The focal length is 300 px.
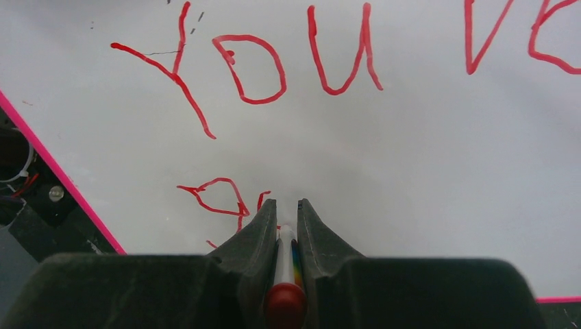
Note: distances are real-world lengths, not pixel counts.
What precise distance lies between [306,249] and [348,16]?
0.316 ft

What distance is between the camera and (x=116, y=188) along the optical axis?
0.611 feet

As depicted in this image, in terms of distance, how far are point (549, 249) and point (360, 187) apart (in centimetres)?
13.9

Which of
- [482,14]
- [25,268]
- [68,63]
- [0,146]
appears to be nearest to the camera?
[482,14]

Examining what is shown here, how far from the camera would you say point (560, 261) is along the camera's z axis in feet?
0.66

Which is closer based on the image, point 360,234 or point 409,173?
point 409,173

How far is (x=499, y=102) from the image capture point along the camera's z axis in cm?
14.0

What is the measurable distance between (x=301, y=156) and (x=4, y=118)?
16.61 inches

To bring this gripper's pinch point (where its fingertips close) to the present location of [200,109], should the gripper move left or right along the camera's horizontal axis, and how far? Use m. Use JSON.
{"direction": "left", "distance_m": 0.039}

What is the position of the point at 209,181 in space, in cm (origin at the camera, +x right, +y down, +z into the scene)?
(-4.9, 0.9, 17.9)

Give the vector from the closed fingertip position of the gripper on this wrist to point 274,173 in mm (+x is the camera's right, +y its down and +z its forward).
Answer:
(-2, -14, 23)

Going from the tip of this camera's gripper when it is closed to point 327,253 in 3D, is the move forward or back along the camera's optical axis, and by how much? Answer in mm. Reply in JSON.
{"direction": "back", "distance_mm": 67}

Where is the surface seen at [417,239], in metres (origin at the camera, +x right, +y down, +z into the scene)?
(0.084, 0.048, 0.196)

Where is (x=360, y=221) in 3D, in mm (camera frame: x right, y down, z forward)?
(44, 34, 189)

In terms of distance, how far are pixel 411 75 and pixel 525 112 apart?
0.199 feet

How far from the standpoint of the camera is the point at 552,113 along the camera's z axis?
141 millimetres

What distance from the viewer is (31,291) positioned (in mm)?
32

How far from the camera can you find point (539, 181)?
164 millimetres

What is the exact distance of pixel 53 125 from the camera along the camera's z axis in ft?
0.53

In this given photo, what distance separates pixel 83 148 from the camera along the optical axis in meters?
0.17

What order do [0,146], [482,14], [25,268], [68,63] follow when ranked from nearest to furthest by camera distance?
[482,14], [68,63], [0,146], [25,268]

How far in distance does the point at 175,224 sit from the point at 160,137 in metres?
0.07

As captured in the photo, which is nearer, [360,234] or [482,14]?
[482,14]

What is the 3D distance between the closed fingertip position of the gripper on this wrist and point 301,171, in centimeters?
3.0

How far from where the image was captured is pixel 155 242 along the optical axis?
21.4cm

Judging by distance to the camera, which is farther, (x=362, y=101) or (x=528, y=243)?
(x=528, y=243)

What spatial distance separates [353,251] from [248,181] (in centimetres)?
10.3
